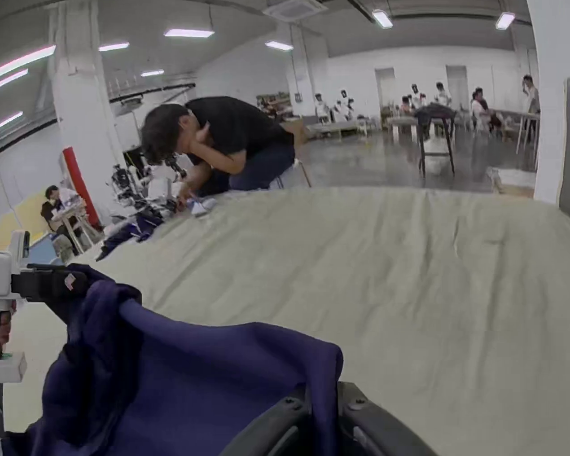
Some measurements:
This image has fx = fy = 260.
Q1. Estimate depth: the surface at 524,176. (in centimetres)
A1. Roughly 195.9 centimetres from the viewpoint.

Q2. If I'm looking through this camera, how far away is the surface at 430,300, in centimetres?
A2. Approximately 29.4 centimetres.

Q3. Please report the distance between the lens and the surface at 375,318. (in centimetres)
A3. 29.5 centimetres from the camera.

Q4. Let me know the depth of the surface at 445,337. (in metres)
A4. Roughly 0.235 metres from the viewpoint.

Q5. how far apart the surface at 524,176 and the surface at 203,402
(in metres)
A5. Just about 3.318 metres.

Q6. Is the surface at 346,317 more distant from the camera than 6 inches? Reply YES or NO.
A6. YES

